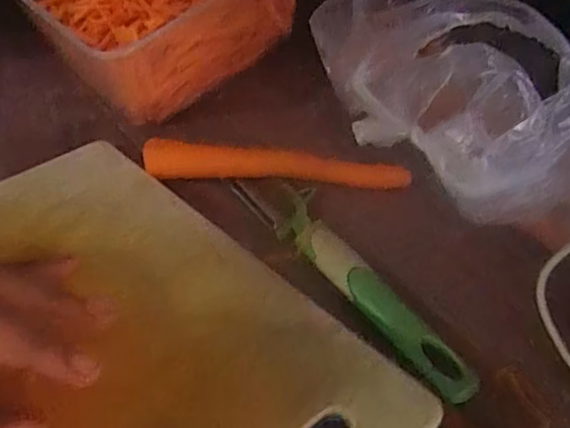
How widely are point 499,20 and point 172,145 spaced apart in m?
0.180

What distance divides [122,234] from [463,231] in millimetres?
174

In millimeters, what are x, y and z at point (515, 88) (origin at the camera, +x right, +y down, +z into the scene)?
(79, -43, 203)

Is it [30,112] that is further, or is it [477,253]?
[30,112]

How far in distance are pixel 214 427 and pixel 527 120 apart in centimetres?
15.3

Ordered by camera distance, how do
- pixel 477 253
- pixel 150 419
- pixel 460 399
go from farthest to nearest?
pixel 477 253, pixel 460 399, pixel 150 419

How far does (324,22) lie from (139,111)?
0.122 m

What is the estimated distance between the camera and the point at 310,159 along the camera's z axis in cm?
32.3

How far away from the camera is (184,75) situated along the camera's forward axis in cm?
34.8

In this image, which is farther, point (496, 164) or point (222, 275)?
point (222, 275)

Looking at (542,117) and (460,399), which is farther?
(460,399)

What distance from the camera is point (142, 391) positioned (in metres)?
0.216

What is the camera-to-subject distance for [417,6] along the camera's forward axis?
295mm

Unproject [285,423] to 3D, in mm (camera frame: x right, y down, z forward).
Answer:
(0, 75, 212)

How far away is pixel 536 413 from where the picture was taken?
261mm

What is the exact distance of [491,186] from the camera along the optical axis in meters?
0.221

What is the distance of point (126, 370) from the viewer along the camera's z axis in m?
0.221

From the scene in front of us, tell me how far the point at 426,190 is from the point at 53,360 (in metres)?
0.205

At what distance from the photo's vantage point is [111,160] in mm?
330

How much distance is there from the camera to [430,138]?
226mm

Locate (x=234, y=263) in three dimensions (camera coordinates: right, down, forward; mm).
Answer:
(-23, 23, 273)

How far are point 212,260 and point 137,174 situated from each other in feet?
0.260

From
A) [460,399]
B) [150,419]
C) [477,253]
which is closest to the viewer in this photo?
[150,419]
